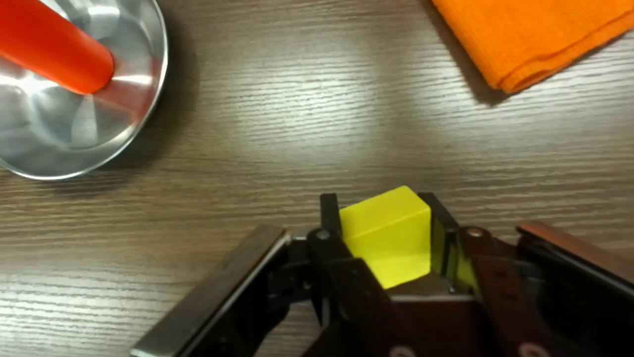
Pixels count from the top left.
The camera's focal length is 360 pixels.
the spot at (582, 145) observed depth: 18.4 centimetres.
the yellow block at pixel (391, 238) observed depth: 14.5 centimetres.
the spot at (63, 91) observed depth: 24.2 centimetres.
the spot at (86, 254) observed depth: 22.8 centimetres.
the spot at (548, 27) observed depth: 18.1 centimetres.
